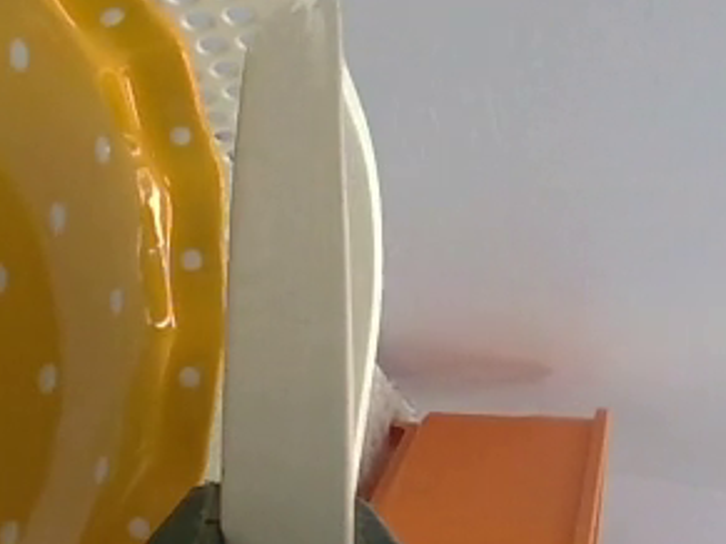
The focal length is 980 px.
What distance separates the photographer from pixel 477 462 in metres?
0.710

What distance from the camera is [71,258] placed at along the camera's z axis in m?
0.262

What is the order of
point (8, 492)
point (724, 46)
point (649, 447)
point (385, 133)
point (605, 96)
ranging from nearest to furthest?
1. point (8, 492)
2. point (724, 46)
3. point (605, 96)
4. point (385, 133)
5. point (649, 447)

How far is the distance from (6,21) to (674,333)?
1.648 ft

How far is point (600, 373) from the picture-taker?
73.6 centimetres

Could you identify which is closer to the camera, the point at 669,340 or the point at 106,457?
the point at 106,457

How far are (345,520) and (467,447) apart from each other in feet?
2.069

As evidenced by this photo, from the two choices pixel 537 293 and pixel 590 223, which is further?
pixel 537 293

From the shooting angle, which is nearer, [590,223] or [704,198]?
[704,198]

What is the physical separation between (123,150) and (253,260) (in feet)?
0.569

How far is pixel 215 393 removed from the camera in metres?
0.321

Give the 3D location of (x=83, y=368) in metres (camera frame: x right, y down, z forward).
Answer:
(-0.079, 0.027, 0.270)

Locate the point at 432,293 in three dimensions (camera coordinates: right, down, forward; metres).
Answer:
(0.044, 0.015, 0.630)

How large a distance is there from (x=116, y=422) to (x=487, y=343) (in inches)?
17.78

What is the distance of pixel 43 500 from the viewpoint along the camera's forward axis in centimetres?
25.1

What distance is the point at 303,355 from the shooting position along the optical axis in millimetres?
119

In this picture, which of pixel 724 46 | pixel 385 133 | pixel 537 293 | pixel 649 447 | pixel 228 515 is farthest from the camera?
pixel 649 447

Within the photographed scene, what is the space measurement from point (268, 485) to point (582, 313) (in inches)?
21.21

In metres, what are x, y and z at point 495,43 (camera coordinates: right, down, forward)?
(0.050, -0.086, 0.392)

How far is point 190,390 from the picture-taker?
0.318m

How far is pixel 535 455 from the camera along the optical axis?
2.321ft

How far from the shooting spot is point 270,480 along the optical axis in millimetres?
115

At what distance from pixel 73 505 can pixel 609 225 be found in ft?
1.101
